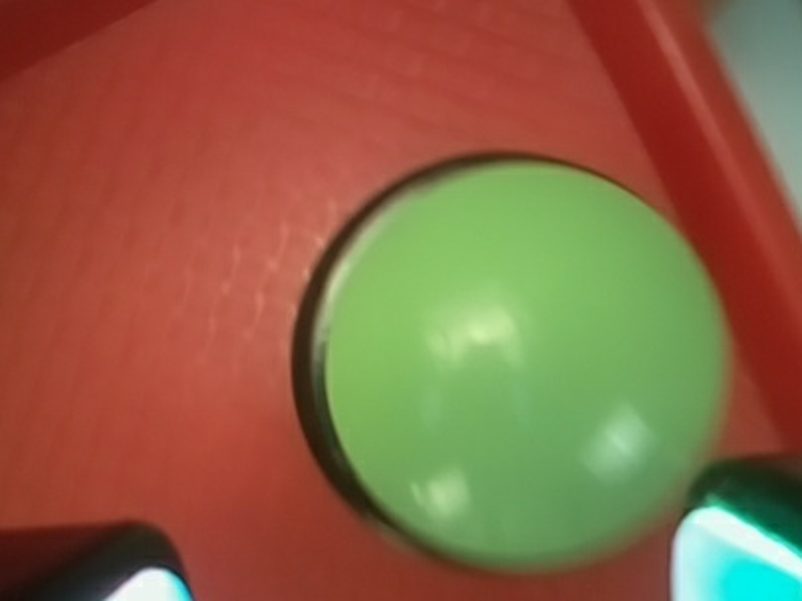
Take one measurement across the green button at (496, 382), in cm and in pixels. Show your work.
Physical size: about 7.4 cm
Edge pixels: (388, 530), (634, 194)
Size in pixels = sqrt((634 - 388)^2 + (530 - 194)^2) = 416 px
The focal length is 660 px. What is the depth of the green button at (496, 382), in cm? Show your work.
Distance = focal length * physical size / size in pixels = 660 * 7.4 / 416 = 11.7 cm
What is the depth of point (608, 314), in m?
0.114
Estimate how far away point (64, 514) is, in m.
0.138
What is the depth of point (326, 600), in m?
0.143
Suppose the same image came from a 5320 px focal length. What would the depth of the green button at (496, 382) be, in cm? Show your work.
Distance = focal length * physical size / size in pixels = 5320 * 7.4 / 416 = 94.6 cm
